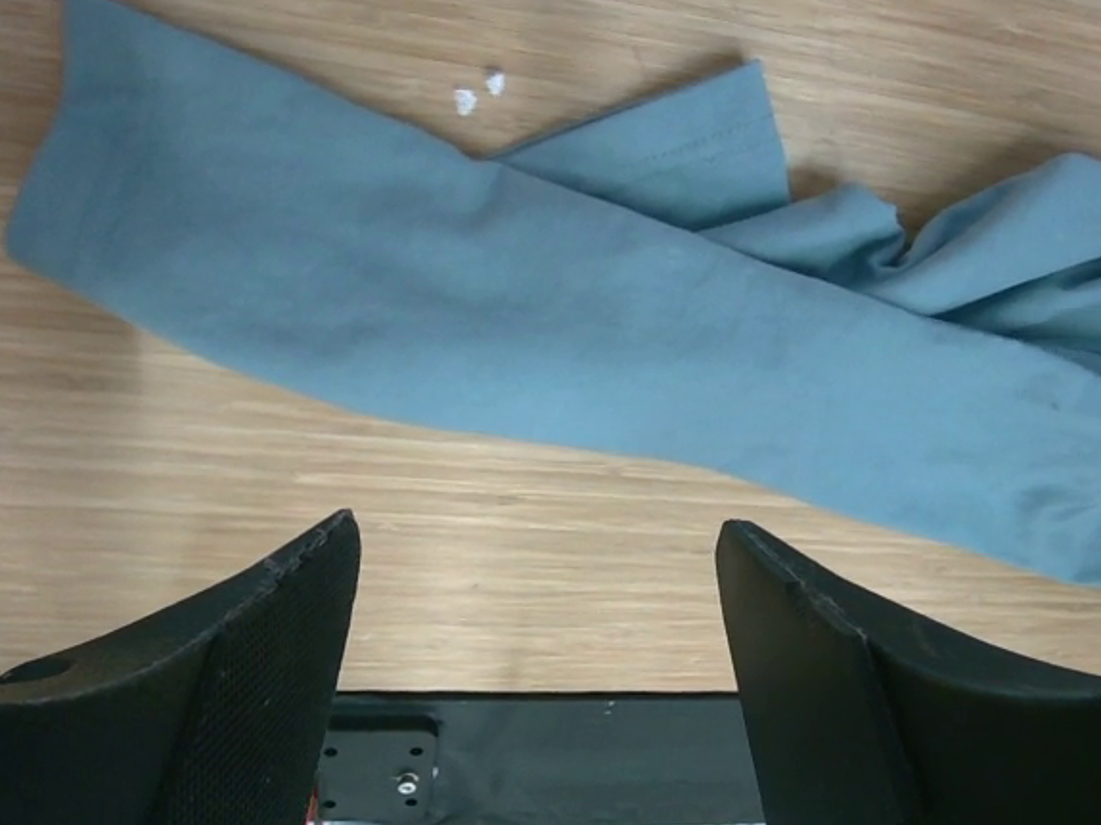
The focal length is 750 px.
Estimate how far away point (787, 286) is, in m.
0.233
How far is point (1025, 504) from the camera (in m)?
0.345
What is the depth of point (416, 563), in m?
0.315
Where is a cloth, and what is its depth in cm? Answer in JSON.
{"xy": [617, 286], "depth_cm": 23.0}
